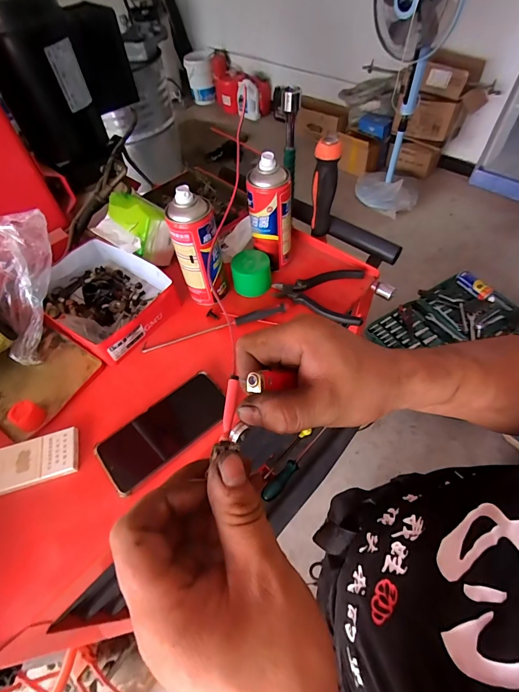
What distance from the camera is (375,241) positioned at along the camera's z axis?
609mm

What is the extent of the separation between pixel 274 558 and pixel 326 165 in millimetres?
536

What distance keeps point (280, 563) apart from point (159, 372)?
378mm

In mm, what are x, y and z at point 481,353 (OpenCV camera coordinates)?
(186, 6, 288)

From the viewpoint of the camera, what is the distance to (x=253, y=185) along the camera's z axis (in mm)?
488

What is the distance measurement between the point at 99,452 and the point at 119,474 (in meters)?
0.040

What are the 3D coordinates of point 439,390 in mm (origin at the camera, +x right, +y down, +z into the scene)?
(129, 32, 247)

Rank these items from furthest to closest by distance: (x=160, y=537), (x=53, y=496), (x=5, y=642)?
(x=53, y=496) → (x=5, y=642) → (x=160, y=537)

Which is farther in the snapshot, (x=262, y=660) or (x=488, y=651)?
(x=488, y=651)

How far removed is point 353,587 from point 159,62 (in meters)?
2.319

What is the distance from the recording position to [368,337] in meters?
1.560

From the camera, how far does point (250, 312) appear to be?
539 mm

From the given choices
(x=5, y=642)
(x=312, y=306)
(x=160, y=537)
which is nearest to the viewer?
(x=160, y=537)

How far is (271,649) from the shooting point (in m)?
0.140

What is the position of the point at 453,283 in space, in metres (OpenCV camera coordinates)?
(0.954, -0.309, 1.699)

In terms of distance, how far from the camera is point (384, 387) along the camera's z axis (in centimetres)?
22.9

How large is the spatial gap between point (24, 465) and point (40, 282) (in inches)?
9.93

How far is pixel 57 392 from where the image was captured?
49.7cm

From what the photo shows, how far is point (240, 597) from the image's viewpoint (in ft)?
0.487

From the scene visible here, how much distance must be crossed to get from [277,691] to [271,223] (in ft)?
1.650

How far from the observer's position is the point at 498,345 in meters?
0.303

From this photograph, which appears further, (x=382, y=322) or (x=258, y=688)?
(x=382, y=322)
